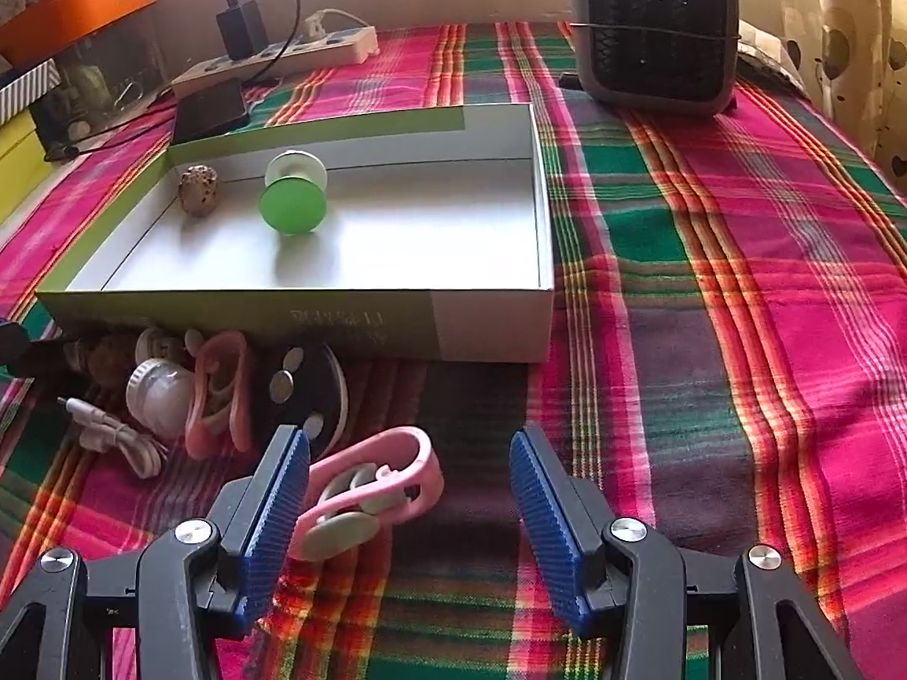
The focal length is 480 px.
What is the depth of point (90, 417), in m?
0.161
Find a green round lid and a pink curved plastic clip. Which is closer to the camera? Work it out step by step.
Green round lid: pixel (292, 204), depth ≈ 23.0 cm
Pink curved plastic clip: pixel (222, 360), depth ≈ 17.1 cm
Depths: 17.1 < 23.0
Answer: pink curved plastic clip
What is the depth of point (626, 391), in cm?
15.1
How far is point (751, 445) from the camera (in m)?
0.124
